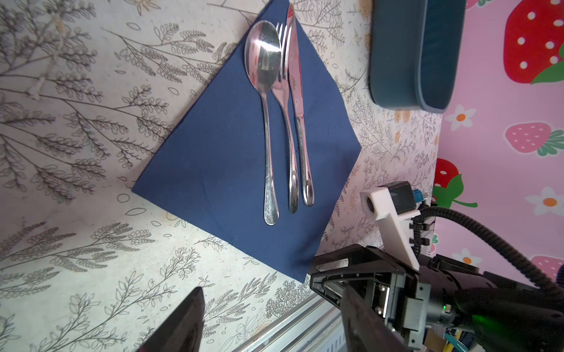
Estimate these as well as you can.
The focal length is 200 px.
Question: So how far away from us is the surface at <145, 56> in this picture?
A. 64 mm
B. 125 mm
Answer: B

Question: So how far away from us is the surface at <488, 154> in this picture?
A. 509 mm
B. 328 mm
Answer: A

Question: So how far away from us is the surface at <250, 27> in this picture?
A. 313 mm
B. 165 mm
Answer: B

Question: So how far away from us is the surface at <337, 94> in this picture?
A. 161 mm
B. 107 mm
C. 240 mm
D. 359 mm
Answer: C

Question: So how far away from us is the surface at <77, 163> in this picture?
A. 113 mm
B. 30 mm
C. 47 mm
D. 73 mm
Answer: A

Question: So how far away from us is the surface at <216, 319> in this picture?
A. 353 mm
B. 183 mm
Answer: B

